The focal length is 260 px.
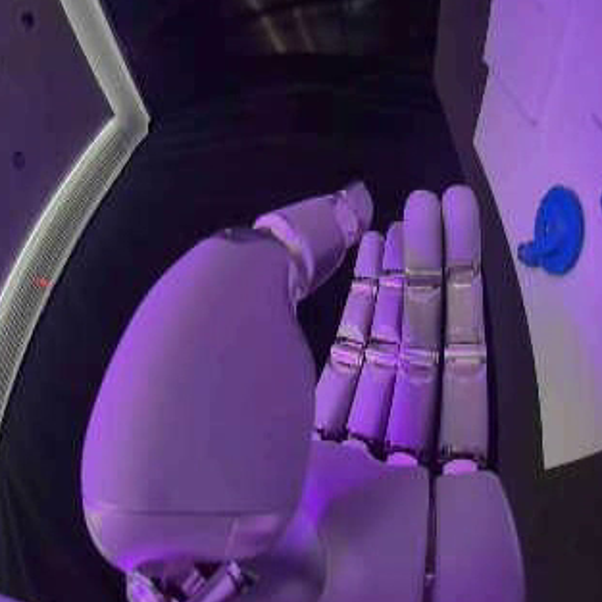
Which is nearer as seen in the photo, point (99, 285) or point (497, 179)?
point (497, 179)

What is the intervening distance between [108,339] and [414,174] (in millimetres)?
842

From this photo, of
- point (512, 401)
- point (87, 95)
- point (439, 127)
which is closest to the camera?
point (512, 401)

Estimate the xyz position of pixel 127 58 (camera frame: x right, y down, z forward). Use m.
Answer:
(-1.145, -1.287, 1.195)

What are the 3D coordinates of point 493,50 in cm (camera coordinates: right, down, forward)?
(26.6, -26.7, 23.1)

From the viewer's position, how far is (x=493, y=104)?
0.854ft

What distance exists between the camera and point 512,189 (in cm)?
23.8

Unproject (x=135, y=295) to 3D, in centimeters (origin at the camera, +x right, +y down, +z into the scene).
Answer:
(-45.4, -0.9, 62.9)

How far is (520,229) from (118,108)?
1877mm

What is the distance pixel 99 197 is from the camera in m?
1.06

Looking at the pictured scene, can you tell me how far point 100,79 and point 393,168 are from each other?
1791 millimetres

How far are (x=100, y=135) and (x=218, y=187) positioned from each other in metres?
1.07

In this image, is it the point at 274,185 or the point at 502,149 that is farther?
the point at 274,185

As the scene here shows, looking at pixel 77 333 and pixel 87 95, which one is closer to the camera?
pixel 77 333

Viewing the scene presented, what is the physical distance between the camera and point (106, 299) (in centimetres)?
66.0

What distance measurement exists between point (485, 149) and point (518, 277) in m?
0.18

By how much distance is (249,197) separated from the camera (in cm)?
65.1

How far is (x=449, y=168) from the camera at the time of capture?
502mm

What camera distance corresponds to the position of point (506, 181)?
25.2cm

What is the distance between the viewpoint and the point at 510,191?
0.24 m

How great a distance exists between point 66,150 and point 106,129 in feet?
0.85

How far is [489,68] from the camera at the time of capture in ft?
0.83

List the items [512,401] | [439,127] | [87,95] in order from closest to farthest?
[512,401], [439,127], [87,95]
